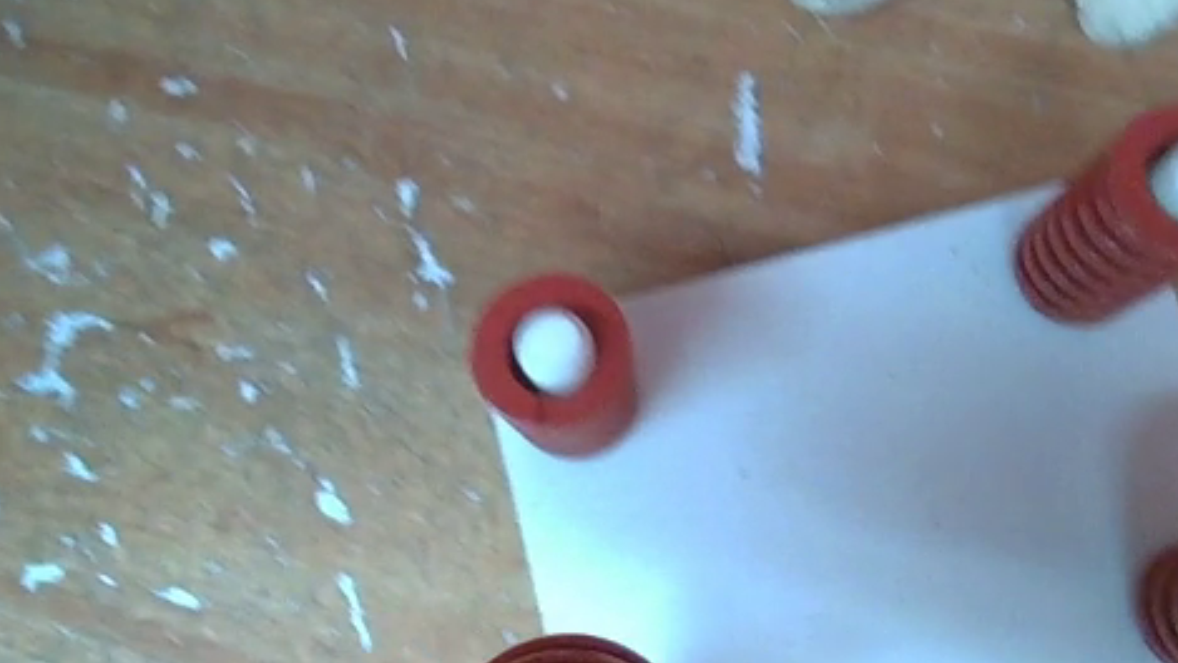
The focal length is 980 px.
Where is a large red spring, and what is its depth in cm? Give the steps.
Position in the image: (1101, 247)
Endpoints: (1109, 149), (1177, 278)
Apparent span = sqrt((1177 - 1109)^2 + (278 - 149)^2) = 146 px
Actual span ≈ 2.8 cm
Depth = focal length * actual span / apparent span = 980 * 2.8 / 146 = 18.8 cm
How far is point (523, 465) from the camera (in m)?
0.226
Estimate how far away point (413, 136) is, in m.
0.259
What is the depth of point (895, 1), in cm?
25.5
